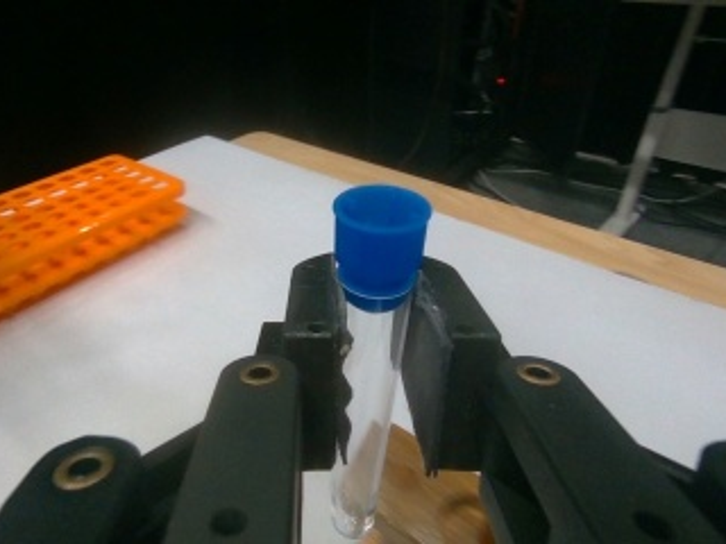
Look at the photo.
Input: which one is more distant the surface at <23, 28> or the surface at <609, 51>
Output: The surface at <609, 51> is the farther one.
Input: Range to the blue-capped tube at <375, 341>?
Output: It's 0.08 metres away.
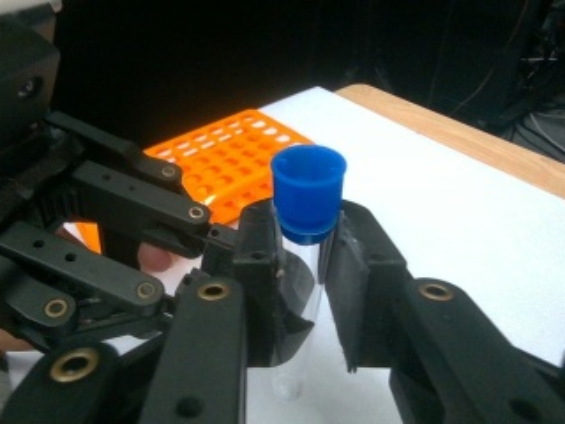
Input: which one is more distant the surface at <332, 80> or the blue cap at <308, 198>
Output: The surface at <332, 80> is the farther one.
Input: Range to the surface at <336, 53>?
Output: It's 1.57 metres away.
